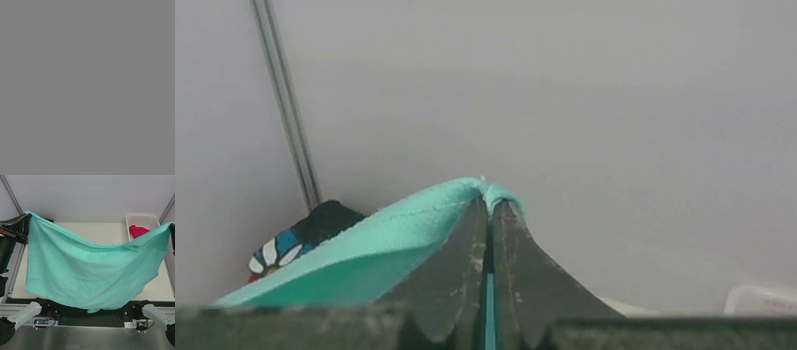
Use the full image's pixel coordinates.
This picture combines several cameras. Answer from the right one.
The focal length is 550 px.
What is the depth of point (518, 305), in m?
0.08
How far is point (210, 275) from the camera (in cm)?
104.2
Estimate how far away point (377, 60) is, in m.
0.98
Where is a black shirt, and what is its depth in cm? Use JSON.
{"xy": [322, 222], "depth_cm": 113.6}
